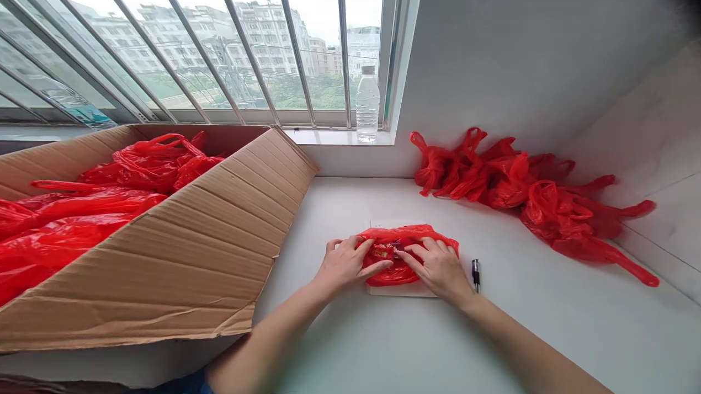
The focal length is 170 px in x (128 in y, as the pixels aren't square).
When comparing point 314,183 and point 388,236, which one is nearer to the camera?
point 388,236

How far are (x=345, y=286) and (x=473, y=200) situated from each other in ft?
1.449

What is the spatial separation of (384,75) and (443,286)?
2.464 feet

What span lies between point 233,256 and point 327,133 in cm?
59.1

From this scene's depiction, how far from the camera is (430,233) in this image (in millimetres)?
333

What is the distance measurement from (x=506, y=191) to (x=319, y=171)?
0.551m

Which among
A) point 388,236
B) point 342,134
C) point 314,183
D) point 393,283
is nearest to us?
point 393,283

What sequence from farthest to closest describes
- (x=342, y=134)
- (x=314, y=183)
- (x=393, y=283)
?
(x=342, y=134), (x=314, y=183), (x=393, y=283)

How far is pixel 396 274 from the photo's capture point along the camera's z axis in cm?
31.8

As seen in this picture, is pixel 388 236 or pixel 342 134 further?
pixel 342 134

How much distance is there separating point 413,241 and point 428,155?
0.324m

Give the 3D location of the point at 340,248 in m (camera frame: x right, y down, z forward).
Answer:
(-0.018, 0.132, 0.342)

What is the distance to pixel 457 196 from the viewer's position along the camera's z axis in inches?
19.46

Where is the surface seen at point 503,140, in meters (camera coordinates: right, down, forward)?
(0.433, -0.210, 0.461)

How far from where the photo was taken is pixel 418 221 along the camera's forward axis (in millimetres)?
556

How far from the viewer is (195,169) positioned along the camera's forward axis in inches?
17.21

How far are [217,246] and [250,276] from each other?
0.264 feet

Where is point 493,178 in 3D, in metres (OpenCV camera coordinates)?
(0.430, -0.074, 0.495)

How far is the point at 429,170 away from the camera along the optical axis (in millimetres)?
513

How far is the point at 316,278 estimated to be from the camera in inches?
11.43

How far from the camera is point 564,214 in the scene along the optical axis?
354mm

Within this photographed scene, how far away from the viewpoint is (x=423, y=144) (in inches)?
18.87
